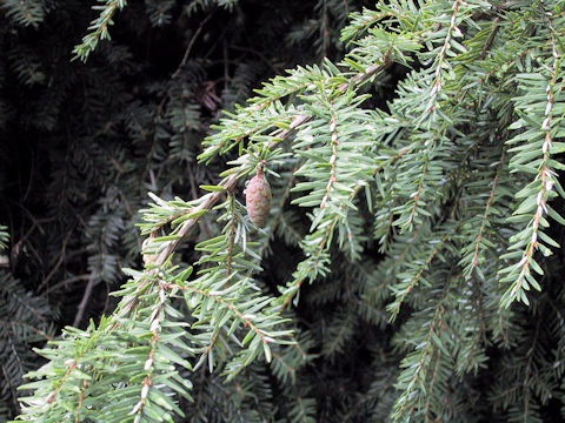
Identify the one closer to the camera: pixel (539, 296) or pixel (320, 192). -> Pixel (320, 192)
Range to the pine cone @ (258, 199) (millimeters)? Roughly is fine. -> 284 millimetres
dist pixel (324, 100) to the pine cone @ (258, 199) (millimeters)? Roughly is fine. -> 44 millimetres
